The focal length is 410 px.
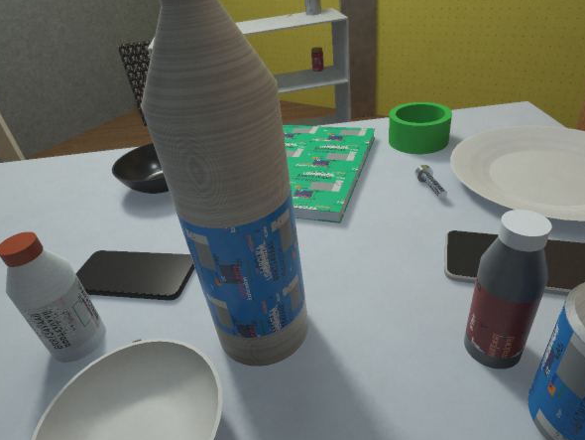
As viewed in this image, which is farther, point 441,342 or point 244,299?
point 441,342

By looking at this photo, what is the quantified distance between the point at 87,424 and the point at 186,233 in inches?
6.99

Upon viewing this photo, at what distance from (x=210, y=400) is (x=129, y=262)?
23.1cm

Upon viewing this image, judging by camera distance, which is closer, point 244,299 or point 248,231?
point 248,231

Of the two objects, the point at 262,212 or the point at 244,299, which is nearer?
the point at 262,212

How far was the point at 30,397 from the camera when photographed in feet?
1.188

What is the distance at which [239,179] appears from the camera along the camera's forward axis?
9.94 inches

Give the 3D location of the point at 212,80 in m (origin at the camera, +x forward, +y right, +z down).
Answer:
(0.224, -0.044, -0.077)

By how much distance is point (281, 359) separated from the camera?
14.29 inches

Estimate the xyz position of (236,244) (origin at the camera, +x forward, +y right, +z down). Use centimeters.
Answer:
(28.0, -3.9, 1.7)

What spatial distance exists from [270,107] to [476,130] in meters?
0.546

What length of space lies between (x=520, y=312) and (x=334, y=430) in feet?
0.532

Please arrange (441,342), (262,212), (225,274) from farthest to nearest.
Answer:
1. (441,342)
2. (225,274)
3. (262,212)

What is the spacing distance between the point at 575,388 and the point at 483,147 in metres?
0.433

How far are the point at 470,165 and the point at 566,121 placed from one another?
229.8 centimetres

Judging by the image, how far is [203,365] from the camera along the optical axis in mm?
333

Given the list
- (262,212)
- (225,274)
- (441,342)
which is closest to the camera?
(262,212)

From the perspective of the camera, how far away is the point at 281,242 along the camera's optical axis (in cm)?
29.9

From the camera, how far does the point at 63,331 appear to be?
367 millimetres

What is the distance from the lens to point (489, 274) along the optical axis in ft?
0.963

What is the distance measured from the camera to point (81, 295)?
376 mm

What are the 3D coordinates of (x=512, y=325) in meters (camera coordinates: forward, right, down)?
(0.303, 0.163, 0.078)

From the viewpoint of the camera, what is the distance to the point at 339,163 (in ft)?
1.988
